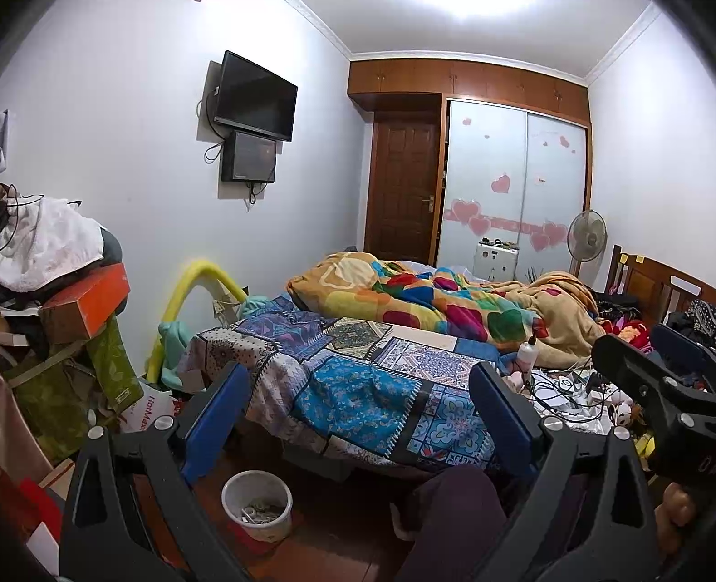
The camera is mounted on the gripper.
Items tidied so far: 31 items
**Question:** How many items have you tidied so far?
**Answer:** 31 items

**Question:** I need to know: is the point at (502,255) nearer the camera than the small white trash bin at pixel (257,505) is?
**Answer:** No.

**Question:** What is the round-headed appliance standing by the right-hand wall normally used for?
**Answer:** It is a fan, used for blowing air to cool people or a room.

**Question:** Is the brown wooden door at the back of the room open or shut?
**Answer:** The brown wooden door is shut.

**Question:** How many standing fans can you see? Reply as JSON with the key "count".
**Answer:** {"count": 1}

